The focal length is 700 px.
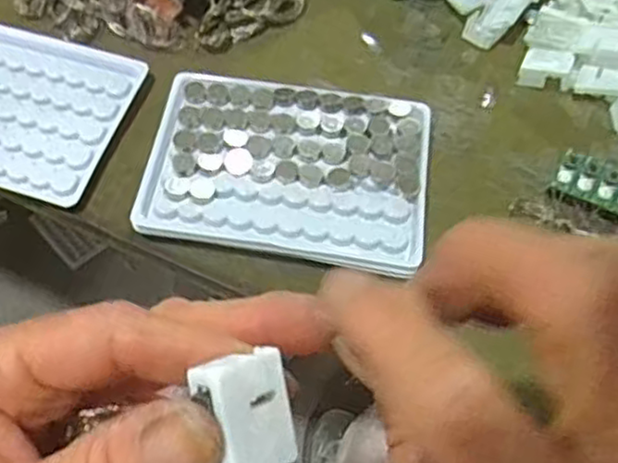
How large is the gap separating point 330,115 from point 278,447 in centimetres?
21.8

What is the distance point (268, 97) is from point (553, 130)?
0.493 ft

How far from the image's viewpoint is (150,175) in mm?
325

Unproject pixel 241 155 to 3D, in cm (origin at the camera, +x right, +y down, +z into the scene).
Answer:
(-3.2, -3.6, 33.2)

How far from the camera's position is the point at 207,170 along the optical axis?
0.327m

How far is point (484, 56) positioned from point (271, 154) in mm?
144

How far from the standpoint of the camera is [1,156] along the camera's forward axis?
33.6 centimetres

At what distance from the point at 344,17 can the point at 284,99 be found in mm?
88

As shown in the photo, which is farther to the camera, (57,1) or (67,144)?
(57,1)

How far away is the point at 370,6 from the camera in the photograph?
412 mm

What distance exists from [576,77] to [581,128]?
27 mm

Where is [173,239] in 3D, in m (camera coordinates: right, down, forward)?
(-0.063, 0.004, 0.321)

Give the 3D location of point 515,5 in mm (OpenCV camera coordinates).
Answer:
(114, -125, 398)

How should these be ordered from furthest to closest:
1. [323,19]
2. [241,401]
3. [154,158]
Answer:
[323,19]
[154,158]
[241,401]

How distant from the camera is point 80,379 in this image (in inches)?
6.53

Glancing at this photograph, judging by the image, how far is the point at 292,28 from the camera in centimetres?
39.7

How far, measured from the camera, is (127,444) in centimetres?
15.0

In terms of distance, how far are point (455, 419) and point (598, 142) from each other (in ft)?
0.923

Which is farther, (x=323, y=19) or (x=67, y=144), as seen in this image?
(x=323, y=19)

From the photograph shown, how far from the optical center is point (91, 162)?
33.5cm

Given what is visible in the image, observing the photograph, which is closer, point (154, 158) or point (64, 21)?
point (154, 158)

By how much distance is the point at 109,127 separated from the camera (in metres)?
0.346

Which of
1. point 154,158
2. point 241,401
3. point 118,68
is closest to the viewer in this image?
point 241,401
